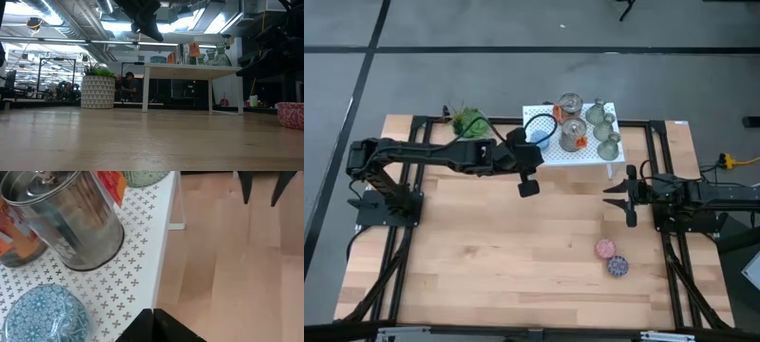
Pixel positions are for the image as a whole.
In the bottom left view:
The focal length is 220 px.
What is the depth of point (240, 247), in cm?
36.9
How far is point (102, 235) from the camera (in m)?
0.201
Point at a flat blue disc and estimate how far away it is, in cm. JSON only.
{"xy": [44, 323], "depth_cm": 16.0}
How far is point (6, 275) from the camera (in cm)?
25.7
